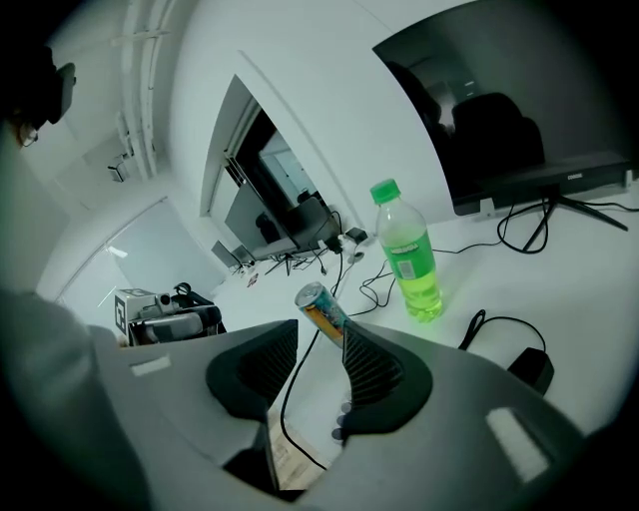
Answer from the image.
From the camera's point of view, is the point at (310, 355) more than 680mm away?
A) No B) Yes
A)
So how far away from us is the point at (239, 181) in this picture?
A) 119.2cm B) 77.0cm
A)
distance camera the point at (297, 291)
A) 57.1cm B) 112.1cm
A)
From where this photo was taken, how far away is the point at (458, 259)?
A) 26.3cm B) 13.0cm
A)
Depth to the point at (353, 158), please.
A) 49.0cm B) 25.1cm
A)
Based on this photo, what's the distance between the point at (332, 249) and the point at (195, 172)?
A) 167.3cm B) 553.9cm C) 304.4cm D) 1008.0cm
A)
